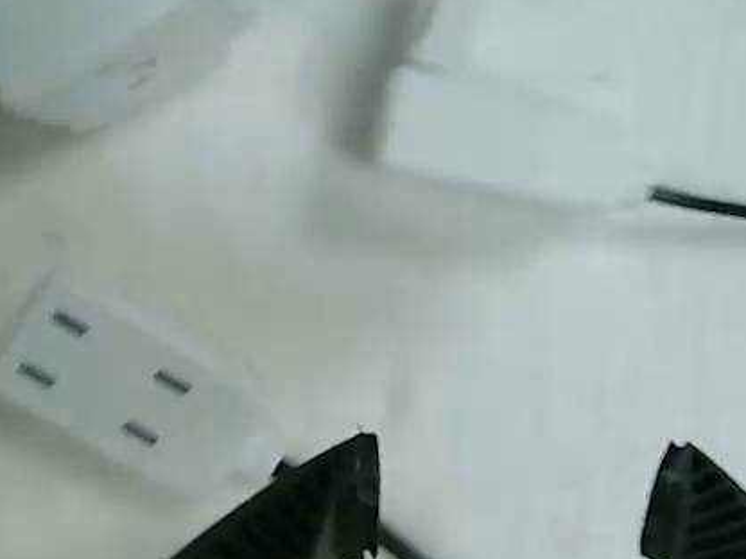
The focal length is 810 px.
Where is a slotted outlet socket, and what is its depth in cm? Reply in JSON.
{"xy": [124, 391], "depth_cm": 17.4}
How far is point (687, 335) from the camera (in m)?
0.189
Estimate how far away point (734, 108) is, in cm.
19.0
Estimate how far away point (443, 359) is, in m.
0.182
